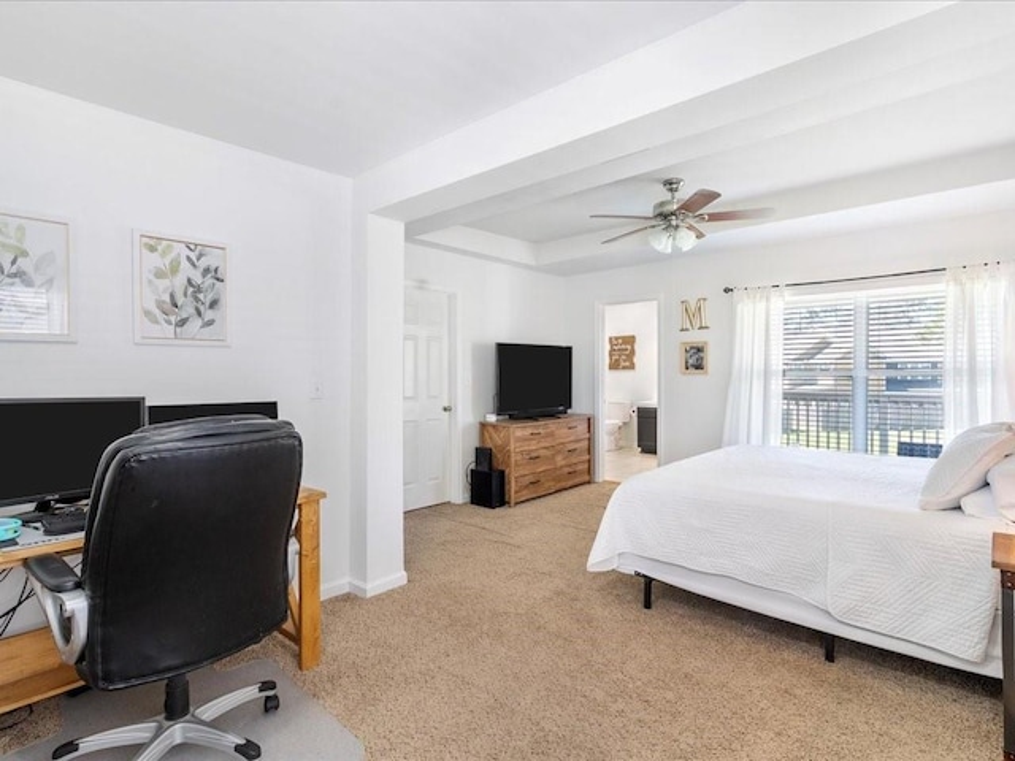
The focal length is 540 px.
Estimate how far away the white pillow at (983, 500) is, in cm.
214.6
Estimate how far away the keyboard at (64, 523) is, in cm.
186.2
